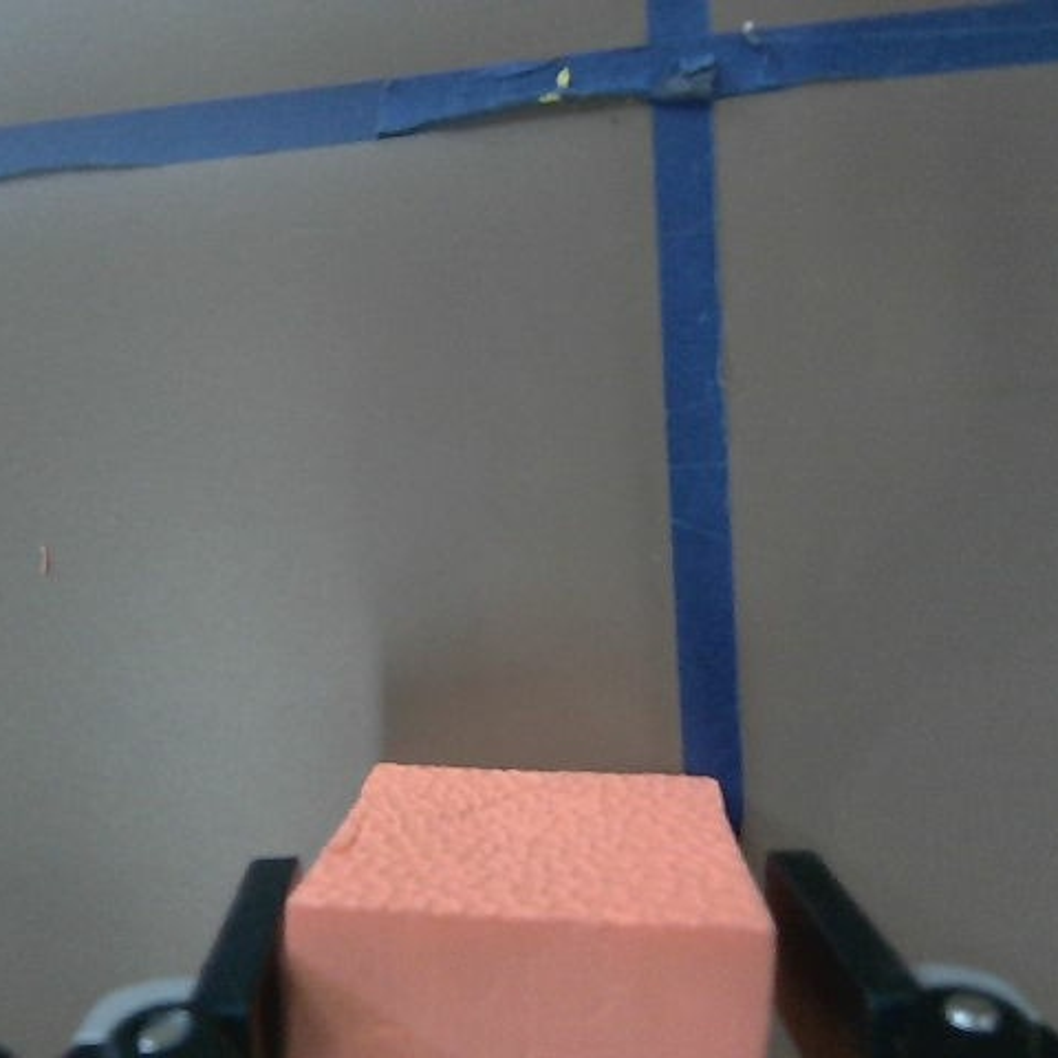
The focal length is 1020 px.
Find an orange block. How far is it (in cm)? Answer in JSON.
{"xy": [486, 913], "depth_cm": 12.2}
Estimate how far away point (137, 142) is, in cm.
18.0
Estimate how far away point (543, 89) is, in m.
0.172
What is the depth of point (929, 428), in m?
0.169
